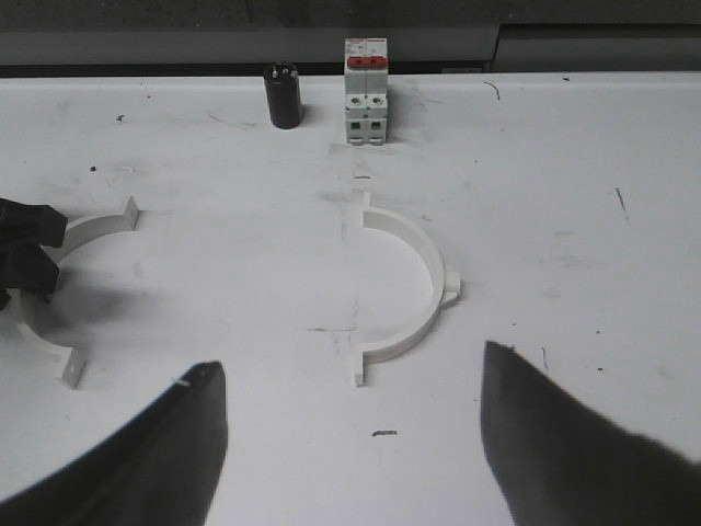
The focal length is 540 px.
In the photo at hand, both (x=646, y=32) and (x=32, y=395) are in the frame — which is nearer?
(x=32, y=395)

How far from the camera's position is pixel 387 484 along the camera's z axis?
32.1 centimetres

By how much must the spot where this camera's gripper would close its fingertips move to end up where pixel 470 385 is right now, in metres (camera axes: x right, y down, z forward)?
(0.078, 0.056, 0.238)

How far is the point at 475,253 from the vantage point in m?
0.413

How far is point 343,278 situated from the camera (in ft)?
1.325

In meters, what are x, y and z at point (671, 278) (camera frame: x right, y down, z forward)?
(0.236, 0.021, 0.395)

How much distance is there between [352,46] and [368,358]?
0.842 ft

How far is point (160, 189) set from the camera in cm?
45.8

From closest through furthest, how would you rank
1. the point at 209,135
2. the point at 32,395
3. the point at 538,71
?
the point at 32,395
the point at 209,135
the point at 538,71

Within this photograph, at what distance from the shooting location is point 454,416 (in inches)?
13.50

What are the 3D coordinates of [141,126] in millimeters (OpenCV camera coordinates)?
(-190, -114, 503)

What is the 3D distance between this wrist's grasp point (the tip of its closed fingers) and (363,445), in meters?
0.235

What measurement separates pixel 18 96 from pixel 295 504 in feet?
1.532

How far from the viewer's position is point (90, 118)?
0.510m

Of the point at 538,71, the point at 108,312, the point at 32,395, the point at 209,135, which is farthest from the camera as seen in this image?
the point at 538,71

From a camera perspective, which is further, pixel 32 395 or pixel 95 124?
pixel 95 124

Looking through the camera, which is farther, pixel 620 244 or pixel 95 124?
pixel 95 124

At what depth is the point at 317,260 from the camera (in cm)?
41.4

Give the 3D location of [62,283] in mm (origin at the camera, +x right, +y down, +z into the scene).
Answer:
(-212, 25, 406)

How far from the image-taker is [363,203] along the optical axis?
444mm

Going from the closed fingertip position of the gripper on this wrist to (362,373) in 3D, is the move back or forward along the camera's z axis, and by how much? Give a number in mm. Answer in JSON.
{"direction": "forward", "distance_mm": 232}

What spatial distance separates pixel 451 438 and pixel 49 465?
0.247 meters

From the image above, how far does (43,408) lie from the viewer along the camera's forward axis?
353 mm

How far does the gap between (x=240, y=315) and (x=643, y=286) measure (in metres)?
0.291

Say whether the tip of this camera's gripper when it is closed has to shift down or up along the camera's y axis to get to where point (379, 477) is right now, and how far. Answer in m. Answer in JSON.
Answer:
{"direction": "down", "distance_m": 0.103}

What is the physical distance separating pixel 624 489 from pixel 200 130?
1.582ft

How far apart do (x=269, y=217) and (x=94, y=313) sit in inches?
5.79
